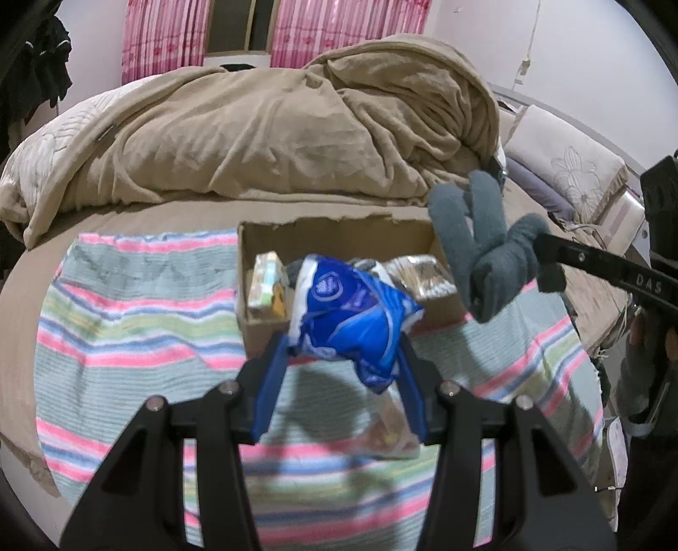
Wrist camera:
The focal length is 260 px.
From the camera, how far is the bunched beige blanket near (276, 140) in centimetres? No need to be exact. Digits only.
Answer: 40
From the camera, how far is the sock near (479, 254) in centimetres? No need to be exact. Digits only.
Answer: 14
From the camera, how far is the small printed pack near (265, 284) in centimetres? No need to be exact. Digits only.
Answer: 22
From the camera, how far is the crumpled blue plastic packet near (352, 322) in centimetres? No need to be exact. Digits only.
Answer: 10
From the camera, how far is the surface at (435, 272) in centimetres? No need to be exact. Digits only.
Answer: 29
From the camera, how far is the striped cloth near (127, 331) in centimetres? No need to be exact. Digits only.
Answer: 21
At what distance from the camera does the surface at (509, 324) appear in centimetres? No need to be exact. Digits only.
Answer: 29
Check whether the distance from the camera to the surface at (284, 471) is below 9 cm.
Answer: No.
